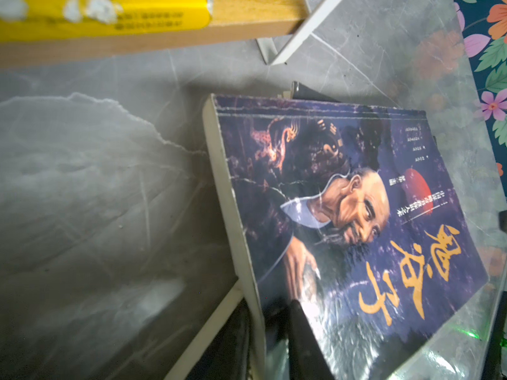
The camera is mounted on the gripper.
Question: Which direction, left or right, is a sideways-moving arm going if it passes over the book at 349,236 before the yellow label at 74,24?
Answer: Left

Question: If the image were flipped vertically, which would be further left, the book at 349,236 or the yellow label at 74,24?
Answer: The yellow label

